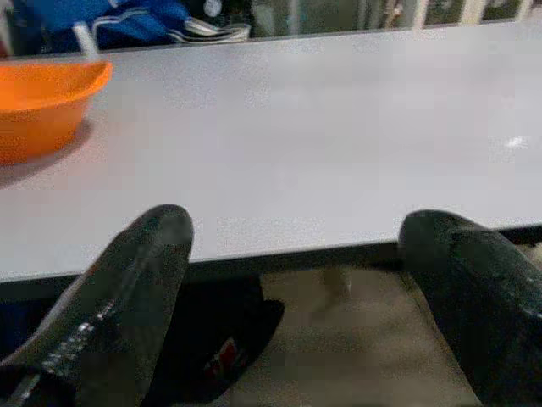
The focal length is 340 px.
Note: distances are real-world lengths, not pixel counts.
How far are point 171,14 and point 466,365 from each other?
3.036 feet

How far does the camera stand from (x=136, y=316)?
65 millimetres

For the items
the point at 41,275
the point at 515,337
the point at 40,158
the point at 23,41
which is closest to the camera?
the point at 515,337

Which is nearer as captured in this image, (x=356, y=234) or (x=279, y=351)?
(x=356, y=234)

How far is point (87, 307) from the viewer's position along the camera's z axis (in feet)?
0.19

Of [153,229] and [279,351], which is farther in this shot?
[279,351]

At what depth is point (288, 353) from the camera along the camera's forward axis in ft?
2.88

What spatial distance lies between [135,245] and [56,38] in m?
0.90

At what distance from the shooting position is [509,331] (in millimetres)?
62

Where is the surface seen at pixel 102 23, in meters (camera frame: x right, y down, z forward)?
(-0.375, -0.392, 0.752)

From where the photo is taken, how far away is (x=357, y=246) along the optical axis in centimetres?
21.5

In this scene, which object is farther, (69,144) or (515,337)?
(69,144)

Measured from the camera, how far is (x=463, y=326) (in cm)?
7.4

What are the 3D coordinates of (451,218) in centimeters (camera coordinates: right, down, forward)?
(4.5, 0.5, 8.5)

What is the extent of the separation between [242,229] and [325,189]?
0.07 m

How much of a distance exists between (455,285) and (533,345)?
0.02 meters

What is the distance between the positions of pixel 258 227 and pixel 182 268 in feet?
0.44

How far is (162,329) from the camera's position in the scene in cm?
7.7

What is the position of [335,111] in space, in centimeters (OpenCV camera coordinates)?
(7.3, -10.0, 38.7)

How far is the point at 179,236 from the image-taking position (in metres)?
0.09

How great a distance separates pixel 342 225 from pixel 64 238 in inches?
7.24

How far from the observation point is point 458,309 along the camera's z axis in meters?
0.07

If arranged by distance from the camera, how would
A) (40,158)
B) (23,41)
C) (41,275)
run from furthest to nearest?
(23,41), (40,158), (41,275)
